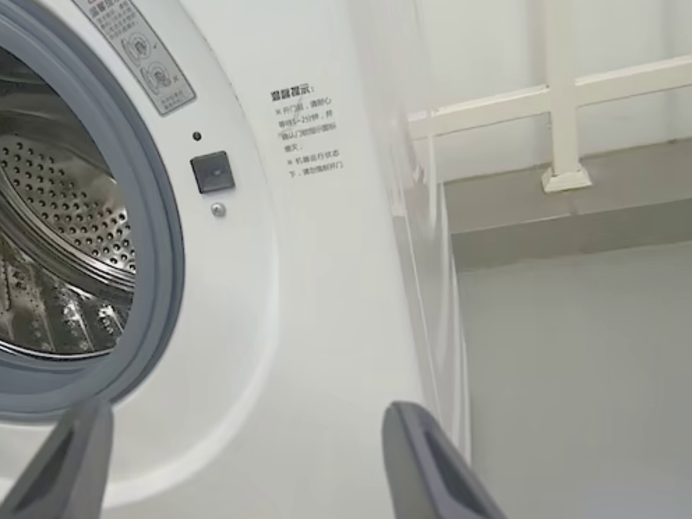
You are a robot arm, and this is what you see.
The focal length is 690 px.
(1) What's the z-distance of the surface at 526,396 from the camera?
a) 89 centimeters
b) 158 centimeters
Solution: a
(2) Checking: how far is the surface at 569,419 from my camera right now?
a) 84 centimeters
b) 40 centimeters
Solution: a
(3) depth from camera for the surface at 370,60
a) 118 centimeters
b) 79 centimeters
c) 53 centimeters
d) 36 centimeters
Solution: d
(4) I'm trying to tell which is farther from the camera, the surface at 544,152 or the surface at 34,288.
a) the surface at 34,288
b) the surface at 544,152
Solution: b
